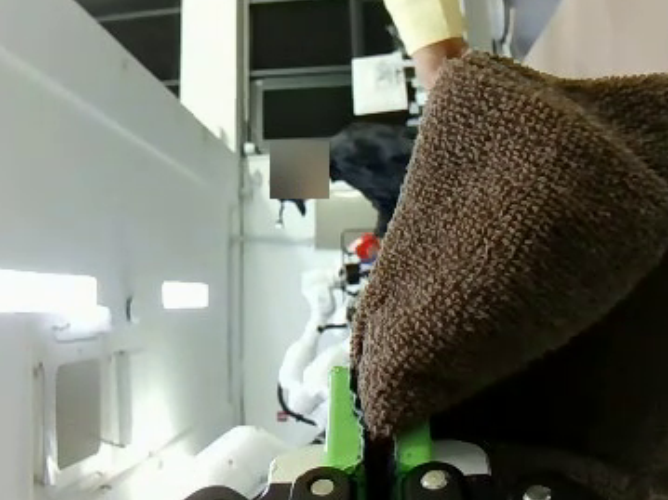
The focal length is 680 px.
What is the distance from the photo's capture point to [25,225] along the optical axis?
2667 millimetres

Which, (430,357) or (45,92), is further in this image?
(45,92)

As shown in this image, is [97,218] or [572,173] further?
[97,218]

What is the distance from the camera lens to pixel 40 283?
2791mm

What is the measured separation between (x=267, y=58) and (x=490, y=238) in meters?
6.519

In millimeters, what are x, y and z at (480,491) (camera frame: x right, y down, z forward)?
(24, 38, 100)

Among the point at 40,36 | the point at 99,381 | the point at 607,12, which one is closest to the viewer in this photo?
the point at 607,12

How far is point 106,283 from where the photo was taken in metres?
3.469

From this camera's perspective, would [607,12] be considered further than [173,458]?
No

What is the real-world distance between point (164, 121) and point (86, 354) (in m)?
1.918

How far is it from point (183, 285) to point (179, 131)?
3.683 ft

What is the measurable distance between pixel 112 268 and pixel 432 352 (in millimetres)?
3679

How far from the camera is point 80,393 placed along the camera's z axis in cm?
311.8

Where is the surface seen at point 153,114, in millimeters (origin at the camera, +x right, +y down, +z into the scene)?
(-1173, -889, 4272)

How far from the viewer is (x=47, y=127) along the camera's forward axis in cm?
286.6

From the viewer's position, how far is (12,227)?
256.3 centimetres

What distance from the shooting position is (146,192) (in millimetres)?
4127

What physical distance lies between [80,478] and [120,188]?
63.82 inches

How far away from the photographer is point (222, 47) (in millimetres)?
5855

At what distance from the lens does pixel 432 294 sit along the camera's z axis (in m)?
0.110

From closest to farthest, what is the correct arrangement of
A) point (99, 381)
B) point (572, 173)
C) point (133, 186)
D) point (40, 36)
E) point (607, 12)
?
point (572, 173) → point (607, 12) → point (40, 36) → point (99, 381) → point (133, 186)

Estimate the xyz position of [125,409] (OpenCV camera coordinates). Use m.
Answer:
(-1.141, 0.907, 3.597)

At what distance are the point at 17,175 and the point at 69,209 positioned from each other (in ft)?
1.620
